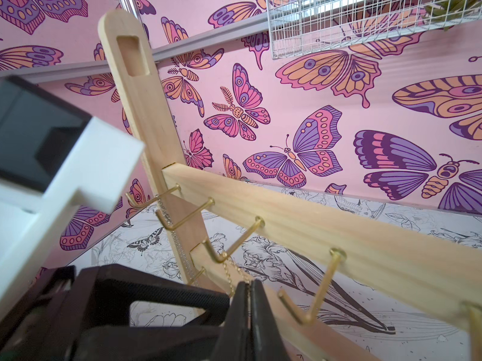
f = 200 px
How far must the fingertips go to be at the pale wooden ladder stand at (355, 225)? Measure in inches.
2.2

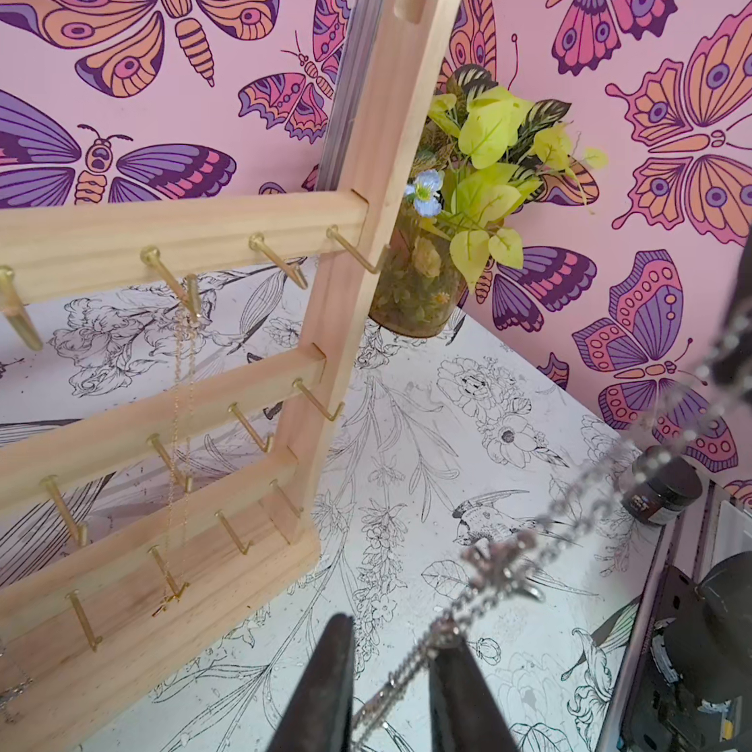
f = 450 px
How far must the fingertips go to be at the pale wooden jewelry display stand at (50, 246)? Measure in inches.
5.4

